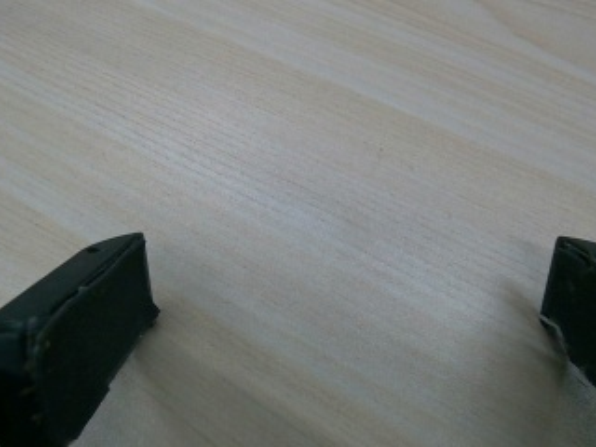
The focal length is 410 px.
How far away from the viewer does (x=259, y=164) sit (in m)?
0.121

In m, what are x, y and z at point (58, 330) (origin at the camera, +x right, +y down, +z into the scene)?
(-0.034, 0.015, 0.058)

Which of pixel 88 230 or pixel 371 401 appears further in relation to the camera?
pixel 88 230

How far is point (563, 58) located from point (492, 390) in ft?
0.381

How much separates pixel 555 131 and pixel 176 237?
11.9 centimetres

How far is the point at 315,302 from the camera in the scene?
102 mm

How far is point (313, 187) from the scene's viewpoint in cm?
11.7

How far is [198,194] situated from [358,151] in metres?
0.049

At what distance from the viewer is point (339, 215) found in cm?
11.2

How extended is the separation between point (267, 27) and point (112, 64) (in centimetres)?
5.6

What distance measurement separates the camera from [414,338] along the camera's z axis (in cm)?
9.7

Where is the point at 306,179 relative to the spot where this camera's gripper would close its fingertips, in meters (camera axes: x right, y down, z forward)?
(-0.010, -0.019, 0.006)

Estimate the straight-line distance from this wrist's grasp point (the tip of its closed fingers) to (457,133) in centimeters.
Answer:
5.2

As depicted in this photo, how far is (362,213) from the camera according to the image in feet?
0.369

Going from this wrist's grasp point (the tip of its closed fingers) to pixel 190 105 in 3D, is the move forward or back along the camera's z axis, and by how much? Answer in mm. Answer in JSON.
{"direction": "forward", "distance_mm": 20}

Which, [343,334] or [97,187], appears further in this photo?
[97,187]

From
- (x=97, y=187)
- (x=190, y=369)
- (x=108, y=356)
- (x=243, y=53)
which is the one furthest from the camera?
(x=243, y=53)

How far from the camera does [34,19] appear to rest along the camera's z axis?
0.153 m

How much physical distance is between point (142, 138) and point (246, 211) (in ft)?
0.140

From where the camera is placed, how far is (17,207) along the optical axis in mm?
117

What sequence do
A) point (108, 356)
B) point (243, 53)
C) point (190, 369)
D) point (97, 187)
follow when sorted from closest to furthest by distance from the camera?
point (108, 356)
point (190, 369)
point (97, 187)
point (243, 53)

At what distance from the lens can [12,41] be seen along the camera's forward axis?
148 millimetres

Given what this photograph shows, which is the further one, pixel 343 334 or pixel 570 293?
pixel 343 334

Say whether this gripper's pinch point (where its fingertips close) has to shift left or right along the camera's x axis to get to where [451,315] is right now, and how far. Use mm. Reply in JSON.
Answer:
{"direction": "right", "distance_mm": 26}

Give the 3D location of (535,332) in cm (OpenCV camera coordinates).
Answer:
(5.8, 2.7, 9.6)

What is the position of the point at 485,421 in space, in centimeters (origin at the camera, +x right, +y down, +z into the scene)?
(4.2, 4.4, 8.8)

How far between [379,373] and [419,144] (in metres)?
0.068
